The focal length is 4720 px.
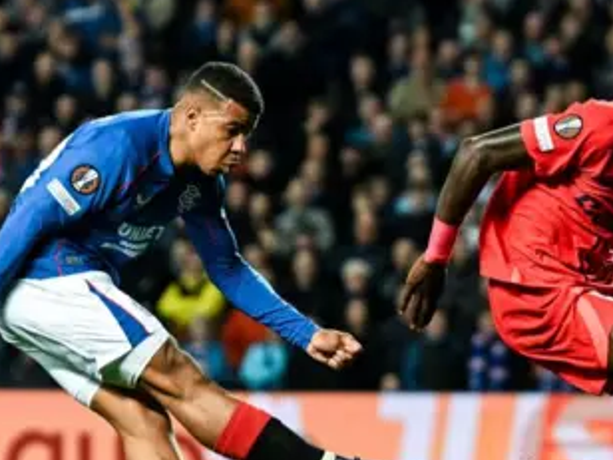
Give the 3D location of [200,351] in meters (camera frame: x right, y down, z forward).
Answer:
(-0.79, 0.90, 35.12)

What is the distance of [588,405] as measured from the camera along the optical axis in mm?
33015

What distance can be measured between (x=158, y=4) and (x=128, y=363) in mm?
27165

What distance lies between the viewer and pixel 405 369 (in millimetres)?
35485

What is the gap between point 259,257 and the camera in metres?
36.8

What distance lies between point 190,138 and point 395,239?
2088 centimetres

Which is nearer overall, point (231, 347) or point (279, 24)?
point (231, 347)

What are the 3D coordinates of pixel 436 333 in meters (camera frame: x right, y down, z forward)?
(0.97, 0.77, 35.04)

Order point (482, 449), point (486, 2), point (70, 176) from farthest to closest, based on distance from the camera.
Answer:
1. point (486, 2)
2. point (482, 449)
3. point (70, 176)

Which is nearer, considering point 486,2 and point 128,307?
point 128,307

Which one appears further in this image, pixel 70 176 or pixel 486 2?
pixel 486 2

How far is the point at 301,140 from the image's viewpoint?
39.9 meters

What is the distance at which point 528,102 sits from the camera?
38.1 meters

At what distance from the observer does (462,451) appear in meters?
33.7

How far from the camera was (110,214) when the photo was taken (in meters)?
16.4

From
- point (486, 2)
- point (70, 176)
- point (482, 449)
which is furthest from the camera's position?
point (486, 2)

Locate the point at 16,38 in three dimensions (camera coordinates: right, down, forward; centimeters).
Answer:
(-260, -172, 4253)

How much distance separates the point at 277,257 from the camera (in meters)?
37.1

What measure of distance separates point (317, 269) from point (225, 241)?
19.0 metres

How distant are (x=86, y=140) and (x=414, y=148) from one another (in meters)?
22.2

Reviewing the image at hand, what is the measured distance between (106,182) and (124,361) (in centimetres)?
61

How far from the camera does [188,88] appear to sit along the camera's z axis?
16.3 meters

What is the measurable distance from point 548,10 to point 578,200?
23.6 metres
